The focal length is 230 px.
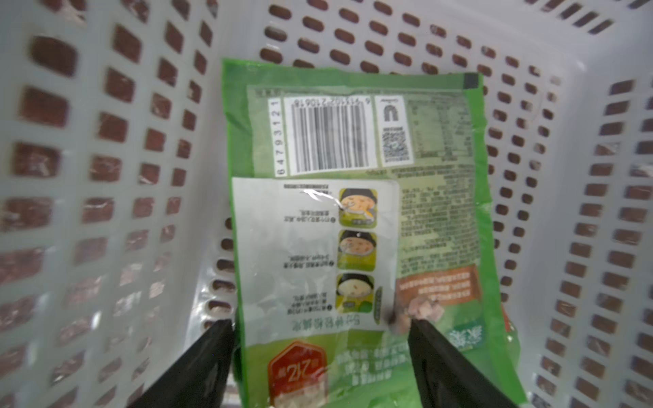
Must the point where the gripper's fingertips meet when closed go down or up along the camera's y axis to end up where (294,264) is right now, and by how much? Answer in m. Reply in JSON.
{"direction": "up", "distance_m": 0.027}

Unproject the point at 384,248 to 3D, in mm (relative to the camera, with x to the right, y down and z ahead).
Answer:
(28, 20, 100)

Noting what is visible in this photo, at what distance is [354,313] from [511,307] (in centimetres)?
11.2

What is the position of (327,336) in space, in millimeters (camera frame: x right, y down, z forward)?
(3, 53, 97)

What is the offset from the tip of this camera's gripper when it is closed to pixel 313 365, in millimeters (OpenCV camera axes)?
(-4, 14, 0)

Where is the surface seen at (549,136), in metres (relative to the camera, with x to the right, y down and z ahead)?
(0.137, -0.036, 0.137)

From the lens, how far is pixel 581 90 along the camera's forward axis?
5.26 inches

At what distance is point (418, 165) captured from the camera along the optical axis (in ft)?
0.345

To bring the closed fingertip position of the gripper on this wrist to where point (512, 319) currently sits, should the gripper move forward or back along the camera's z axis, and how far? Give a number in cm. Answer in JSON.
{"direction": "forward", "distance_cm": 4.6}

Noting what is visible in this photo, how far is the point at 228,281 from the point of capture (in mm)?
111

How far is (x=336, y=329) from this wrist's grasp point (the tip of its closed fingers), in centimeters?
0.7

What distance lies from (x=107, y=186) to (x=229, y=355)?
7.3 centimetres

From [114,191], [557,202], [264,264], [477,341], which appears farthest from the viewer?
[557,202]

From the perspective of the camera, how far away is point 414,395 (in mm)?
112

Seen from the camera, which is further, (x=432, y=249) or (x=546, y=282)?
(x=546, y=282)

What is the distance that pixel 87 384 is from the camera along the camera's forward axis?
70mm

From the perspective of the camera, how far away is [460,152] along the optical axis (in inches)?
4.36

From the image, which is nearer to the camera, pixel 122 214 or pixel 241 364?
pixel 122 214

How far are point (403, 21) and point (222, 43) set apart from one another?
88 millimetres

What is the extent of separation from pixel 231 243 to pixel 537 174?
0.586 feet

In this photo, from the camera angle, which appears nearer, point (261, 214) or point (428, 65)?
point (261, 214)

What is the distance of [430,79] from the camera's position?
11.4cm

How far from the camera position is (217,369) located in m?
0.083

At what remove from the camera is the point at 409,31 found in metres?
0.117

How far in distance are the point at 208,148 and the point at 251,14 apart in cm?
5.9

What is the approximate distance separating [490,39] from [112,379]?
221 millimetres

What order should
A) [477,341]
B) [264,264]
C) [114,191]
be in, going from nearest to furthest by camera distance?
1. [114,191]
2. [264,264]
3. [477,341]
